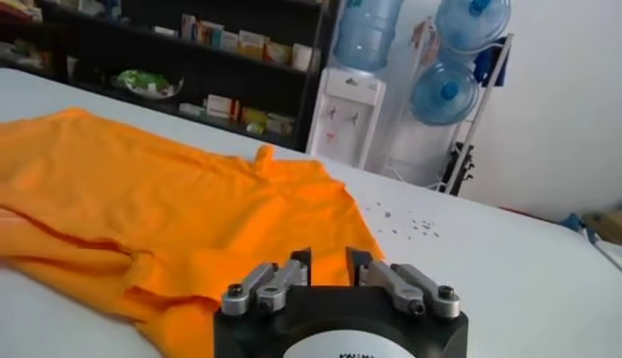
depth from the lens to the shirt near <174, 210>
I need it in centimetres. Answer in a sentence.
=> Seen from the camera, the shirt near <174, 210> lies at a depth of 35.4cm.
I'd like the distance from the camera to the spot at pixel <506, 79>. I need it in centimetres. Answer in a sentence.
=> The spot at pixel <506, 79> lies at roughly 163.7cm from the camera.
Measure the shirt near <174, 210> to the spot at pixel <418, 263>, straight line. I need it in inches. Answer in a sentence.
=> The shirt near <174, 210> and the spot at pixel <418, 263> are 11.1in apart.
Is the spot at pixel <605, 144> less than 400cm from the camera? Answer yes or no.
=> Yes
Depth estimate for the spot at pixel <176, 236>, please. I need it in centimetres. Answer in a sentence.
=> The estimated depth of the spot at pixel <176, 236> from the camera is 31.6cm.
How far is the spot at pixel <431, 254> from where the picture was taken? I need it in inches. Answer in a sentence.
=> The range from the camera to the spot at pixel <431, 254> is 15.2in.
